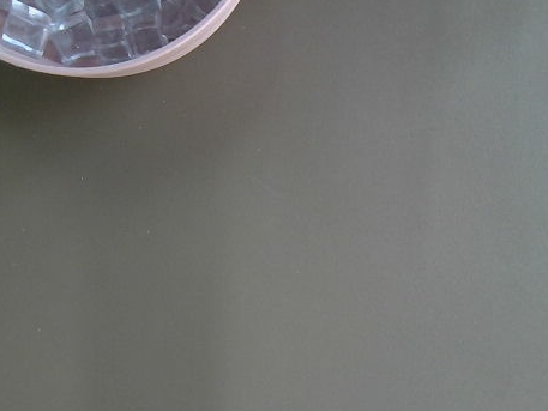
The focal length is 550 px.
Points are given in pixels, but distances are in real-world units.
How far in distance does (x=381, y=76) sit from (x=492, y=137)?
3.24 inches

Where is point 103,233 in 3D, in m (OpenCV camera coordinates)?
(-0.116, 0.019, 0.375)

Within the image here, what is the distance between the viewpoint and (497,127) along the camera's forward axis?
0.366 metres

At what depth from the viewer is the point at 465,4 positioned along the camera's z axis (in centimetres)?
36.7

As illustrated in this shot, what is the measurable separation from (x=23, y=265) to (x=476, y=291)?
30.6cm

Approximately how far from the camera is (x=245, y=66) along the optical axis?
1.222ft

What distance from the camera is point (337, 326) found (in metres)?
0.369

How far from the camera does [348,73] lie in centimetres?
37.0

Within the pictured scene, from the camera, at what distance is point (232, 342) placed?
371 mm

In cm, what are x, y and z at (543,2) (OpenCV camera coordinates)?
(17.4, -13.1, 36.6)

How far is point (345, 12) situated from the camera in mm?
370

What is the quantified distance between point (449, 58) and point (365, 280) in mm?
156

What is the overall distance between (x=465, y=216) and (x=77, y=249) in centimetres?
26.1

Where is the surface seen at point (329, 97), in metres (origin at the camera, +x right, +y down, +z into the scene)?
(0.036, -0.071, 0.370)

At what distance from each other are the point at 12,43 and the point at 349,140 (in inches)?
8.29

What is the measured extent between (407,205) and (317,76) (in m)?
0.104

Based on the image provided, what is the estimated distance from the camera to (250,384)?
370 mm

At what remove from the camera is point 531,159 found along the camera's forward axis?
0.365 meters
